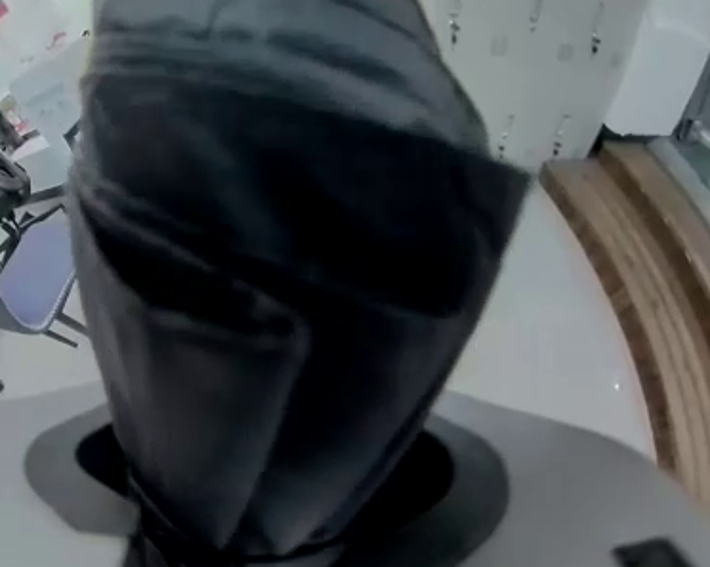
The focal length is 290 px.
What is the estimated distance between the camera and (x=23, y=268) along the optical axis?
517 millimetres

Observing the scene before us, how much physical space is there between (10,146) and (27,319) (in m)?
1.911

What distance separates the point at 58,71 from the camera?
48.0 cm

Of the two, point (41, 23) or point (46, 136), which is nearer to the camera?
point (41, 23)

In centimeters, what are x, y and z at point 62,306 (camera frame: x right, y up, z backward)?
(-72.6, -9.7, -50.0)

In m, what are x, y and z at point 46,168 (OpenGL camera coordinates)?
(-1.870, 0.652, -1.024)

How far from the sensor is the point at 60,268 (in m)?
0.530

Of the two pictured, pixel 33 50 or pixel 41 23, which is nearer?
pixel 41 23

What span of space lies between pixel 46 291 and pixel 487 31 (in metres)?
1.501

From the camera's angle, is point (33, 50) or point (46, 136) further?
point (46, 136)

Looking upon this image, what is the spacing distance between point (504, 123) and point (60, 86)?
5.602ft

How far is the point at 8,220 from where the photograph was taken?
816mm

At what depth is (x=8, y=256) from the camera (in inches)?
34.97

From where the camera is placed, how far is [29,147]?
3.103ft

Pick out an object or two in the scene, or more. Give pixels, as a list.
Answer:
- umbrella (266, 218)

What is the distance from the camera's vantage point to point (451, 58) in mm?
755

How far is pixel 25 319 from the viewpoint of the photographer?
443 millimetres

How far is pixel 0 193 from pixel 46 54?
2.525 ft
